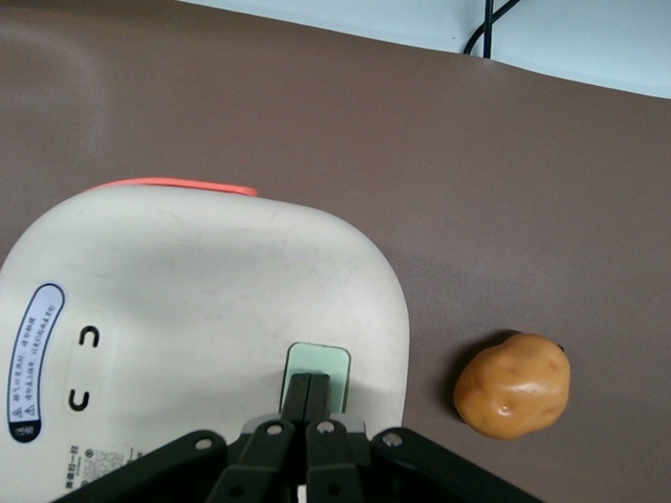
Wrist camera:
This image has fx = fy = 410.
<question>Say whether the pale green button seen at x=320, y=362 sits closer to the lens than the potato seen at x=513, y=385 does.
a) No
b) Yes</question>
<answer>b</answer>
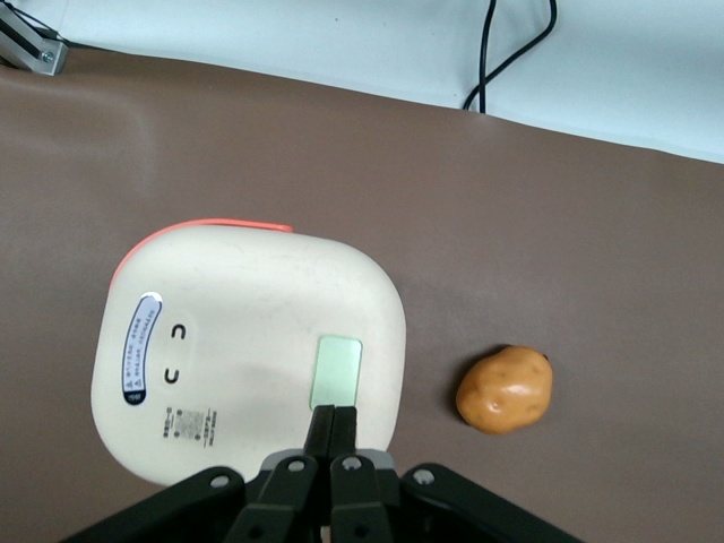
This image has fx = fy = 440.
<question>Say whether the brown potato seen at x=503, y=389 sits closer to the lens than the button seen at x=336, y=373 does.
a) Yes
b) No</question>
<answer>b</answer>
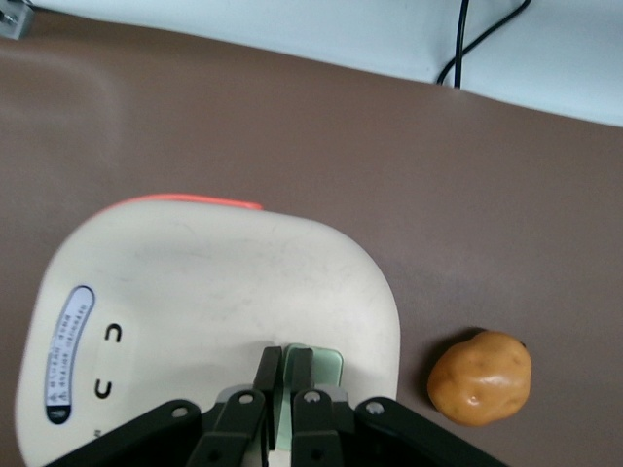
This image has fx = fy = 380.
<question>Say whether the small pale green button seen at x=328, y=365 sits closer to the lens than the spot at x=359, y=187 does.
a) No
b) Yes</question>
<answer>b</answer>
